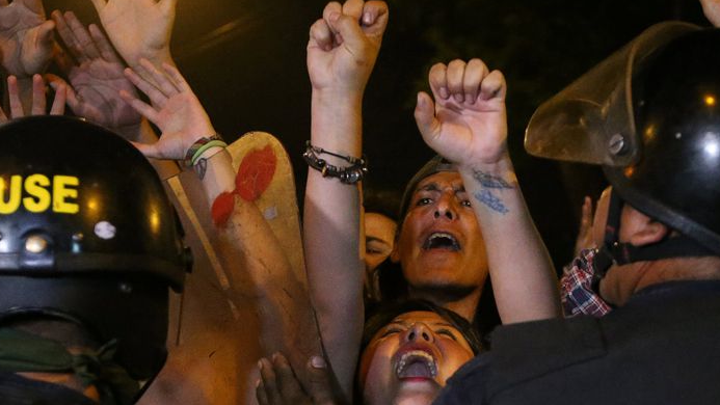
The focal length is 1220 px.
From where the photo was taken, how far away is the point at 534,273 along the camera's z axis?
355 centimetres

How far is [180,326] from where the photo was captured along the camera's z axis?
389cm

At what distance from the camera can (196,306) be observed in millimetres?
3984

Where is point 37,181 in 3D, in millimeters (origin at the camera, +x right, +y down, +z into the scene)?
(-638, -41, 2480)

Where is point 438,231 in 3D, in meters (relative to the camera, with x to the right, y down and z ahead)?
(0.28, 0.10, 4.34)

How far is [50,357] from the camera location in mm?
2375

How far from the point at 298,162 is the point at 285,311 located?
4830 mm

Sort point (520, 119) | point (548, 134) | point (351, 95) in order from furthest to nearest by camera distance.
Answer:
point (520, 119) > point (351, 95) > point (548, 134)

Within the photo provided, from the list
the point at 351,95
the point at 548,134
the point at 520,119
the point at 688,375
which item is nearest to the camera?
the point at 688,375

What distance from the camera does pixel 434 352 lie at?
370 cm

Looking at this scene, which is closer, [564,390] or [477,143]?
[564,390]

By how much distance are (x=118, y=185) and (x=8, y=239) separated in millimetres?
244

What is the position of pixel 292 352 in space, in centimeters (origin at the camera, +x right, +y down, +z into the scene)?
(-20, 45, 370)

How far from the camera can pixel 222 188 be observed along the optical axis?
3.90 m

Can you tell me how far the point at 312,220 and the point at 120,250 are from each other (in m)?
1.24

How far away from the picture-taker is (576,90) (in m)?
3.03

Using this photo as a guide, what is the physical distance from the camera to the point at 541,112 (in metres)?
3.20

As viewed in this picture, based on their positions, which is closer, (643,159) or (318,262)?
(643,159)

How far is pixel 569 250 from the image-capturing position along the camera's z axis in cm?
931

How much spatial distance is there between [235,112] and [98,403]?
238 inches

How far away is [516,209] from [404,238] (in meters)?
0.93

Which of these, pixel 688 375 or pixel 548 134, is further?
pixel 548 134

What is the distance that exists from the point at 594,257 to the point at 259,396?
1297 millimetres
